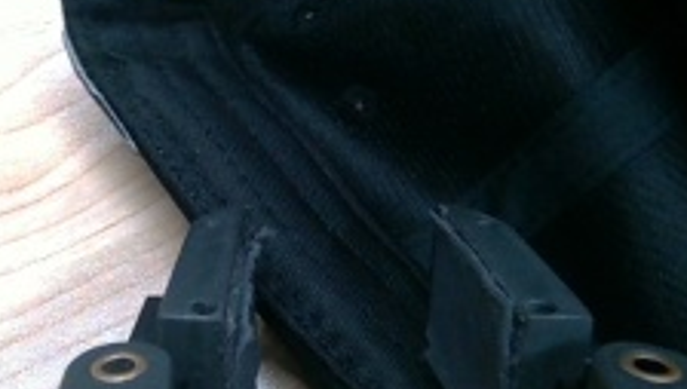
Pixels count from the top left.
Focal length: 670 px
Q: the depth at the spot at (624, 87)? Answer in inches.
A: 4 inches.
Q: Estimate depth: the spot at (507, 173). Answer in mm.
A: 115 millimetres.
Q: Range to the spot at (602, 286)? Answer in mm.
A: 106 millimetres.
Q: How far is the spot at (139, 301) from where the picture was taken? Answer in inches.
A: 5 inches.
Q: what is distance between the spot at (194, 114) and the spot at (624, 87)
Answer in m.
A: 0.07 metres.
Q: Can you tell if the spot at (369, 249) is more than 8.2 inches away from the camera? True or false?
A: False.
